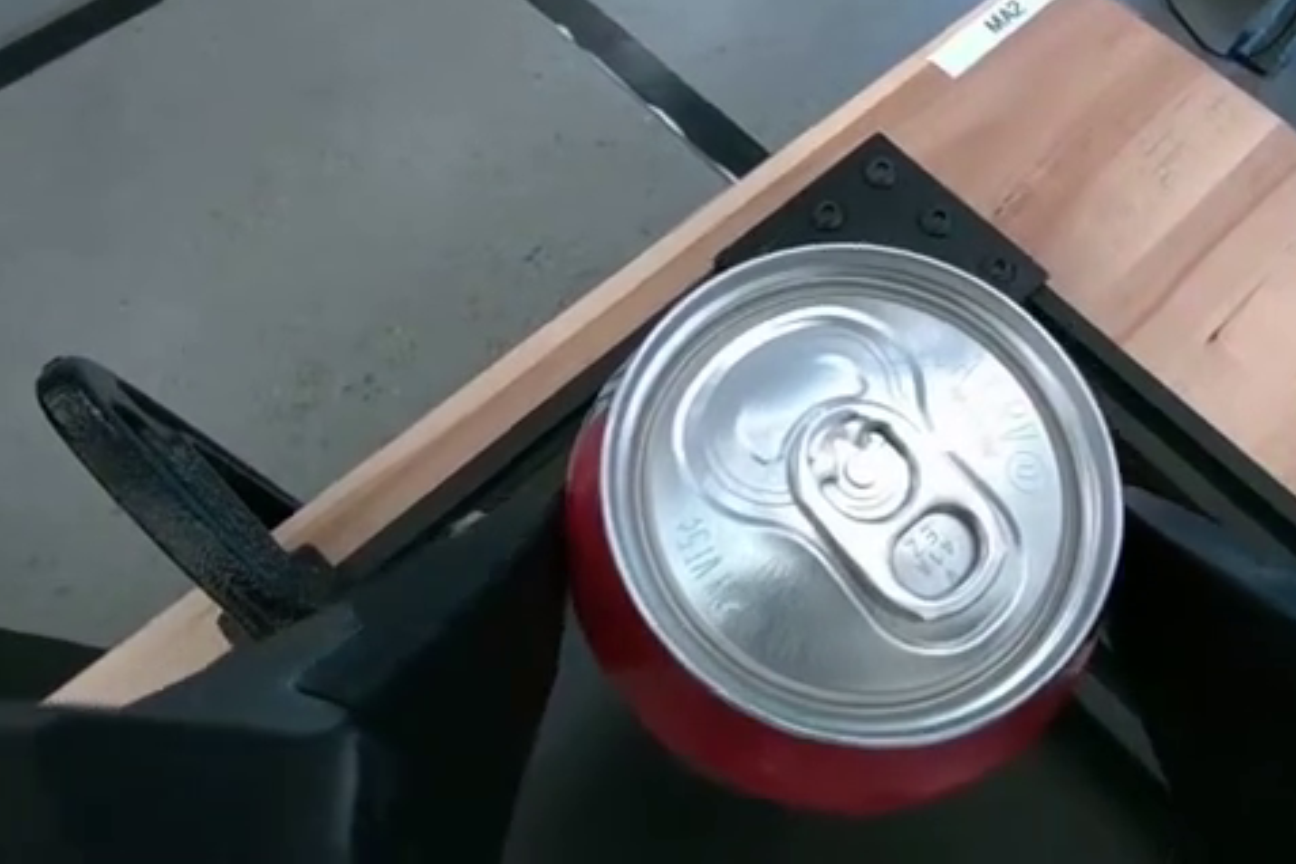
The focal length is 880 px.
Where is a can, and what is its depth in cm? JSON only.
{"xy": [846, 479], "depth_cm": 8.6}
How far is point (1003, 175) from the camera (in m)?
0.245
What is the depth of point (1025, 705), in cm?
8.1
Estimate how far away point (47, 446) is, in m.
1.041
